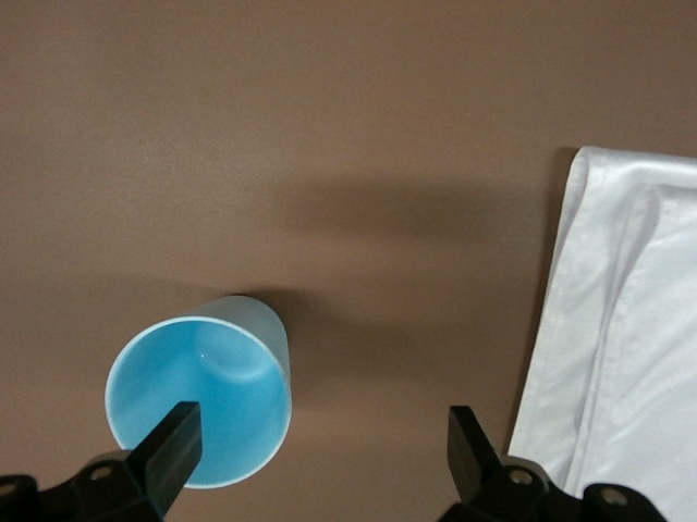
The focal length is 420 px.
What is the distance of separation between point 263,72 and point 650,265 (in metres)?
0.26

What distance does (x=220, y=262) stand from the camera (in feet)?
0.81

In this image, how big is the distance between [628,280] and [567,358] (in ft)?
0.20

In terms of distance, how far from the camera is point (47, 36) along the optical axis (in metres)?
0.22

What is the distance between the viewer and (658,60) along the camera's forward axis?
24.2 cm

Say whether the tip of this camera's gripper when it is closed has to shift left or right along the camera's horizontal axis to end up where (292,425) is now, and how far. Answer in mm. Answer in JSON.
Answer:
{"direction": "left", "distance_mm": 27}

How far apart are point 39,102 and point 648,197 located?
0.35 meters

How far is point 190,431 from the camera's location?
0.464 ft

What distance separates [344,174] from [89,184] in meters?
0.14

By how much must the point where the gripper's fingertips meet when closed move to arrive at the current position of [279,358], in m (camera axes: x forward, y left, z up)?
(0.018, 0.021, 0.022)

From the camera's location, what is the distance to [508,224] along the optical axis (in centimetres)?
25.3

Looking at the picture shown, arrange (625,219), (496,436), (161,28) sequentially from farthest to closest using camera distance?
(496,436)
(625,219)
(161,28)

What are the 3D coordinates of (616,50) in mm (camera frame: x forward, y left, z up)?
(240, -152, 124)

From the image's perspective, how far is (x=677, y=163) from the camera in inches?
9.72

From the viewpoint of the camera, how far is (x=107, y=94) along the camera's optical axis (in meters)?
0.23

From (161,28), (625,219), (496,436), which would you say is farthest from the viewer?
(496,436)

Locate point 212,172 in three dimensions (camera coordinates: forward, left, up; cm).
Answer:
(23.9, 7.9, 5.3)

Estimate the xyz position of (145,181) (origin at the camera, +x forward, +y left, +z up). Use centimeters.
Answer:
(23.7, 11.7, 4.8)

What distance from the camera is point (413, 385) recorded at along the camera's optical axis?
0.27m

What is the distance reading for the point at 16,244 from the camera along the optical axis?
238 millimetres

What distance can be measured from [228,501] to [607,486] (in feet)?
0.80

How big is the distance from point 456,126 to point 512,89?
0.04m

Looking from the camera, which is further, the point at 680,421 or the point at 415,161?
the point at 680,421

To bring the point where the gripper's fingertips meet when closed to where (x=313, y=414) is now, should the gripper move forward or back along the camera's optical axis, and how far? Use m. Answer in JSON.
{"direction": "forward", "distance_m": 0.101}

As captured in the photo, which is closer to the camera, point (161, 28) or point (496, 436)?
point (161, 28)

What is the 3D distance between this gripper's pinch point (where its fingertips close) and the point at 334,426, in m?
0.11

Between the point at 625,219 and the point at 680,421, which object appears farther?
the point at 680,421
